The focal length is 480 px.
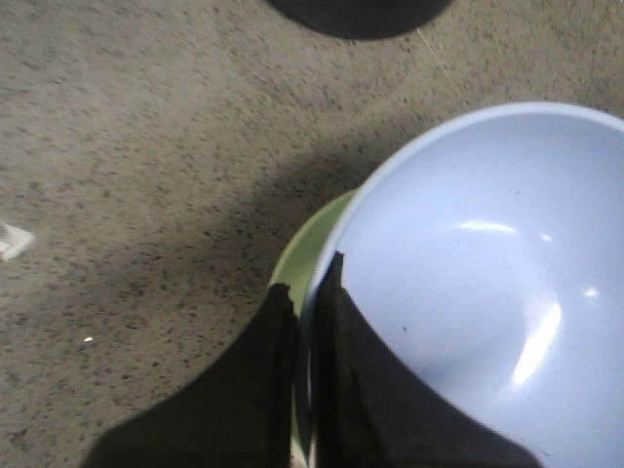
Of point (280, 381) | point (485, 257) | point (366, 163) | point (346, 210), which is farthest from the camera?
point (366, 163)

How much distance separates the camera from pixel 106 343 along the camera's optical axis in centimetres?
22.1

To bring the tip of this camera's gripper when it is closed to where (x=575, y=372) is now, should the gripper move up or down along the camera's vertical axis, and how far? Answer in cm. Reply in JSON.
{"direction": "down", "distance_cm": 2.1}

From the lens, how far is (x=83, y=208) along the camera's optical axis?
233 millimetres

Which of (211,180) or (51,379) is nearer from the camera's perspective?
(51,379)

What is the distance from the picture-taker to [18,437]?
0.669ft

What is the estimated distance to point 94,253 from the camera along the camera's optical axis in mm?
229

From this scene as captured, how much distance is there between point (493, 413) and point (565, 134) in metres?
0.095

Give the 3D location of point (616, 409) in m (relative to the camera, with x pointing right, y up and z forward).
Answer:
(0.100, -0.064, 0.160)

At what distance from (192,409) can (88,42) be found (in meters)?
0.246

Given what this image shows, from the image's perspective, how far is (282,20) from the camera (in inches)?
11.02

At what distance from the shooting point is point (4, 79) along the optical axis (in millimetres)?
241

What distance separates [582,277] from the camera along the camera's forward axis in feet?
0.545

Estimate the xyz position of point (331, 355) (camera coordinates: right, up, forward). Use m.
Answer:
(0.003, -0.024, 0.083)

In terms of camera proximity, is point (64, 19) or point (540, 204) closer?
point (540, 204)

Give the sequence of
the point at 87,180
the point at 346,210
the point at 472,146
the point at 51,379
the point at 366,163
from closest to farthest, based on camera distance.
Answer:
the point at 346,210, the point at 472,146, the point at 51,379, the point at 87,180, the point at 366,163

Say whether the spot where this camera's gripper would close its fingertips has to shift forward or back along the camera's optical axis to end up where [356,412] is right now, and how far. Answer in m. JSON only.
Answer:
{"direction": "back", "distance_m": 0.053}

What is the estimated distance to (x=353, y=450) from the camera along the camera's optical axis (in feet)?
0.176

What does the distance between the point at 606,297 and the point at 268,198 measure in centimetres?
15.6

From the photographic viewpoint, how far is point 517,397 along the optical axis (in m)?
0.167

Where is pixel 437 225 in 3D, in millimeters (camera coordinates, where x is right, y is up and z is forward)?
(42, -4, 163)

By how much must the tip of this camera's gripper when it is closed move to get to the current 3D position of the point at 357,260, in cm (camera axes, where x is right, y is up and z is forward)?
(1.5, 1.8, 3.6)

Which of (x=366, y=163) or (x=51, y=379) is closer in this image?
(x=51, y=379)

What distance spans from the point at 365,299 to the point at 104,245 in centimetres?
13.9

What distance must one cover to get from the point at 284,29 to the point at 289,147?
0.072 m

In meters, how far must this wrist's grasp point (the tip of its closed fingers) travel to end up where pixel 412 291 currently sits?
0.058

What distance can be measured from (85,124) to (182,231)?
0.239ft
